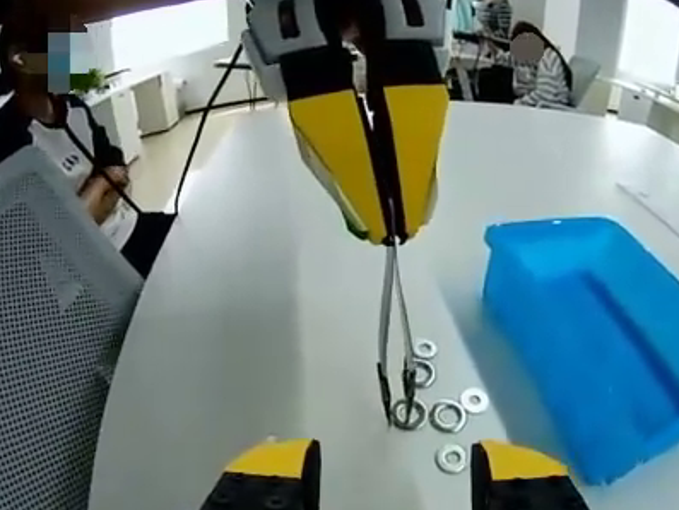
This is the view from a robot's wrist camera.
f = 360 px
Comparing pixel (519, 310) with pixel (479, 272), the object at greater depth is pixel (479, 272).
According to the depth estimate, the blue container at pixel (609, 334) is 19.4 cm from the camera.
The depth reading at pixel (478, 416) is 16.6 cm.
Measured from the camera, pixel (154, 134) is 364.4 cm away.
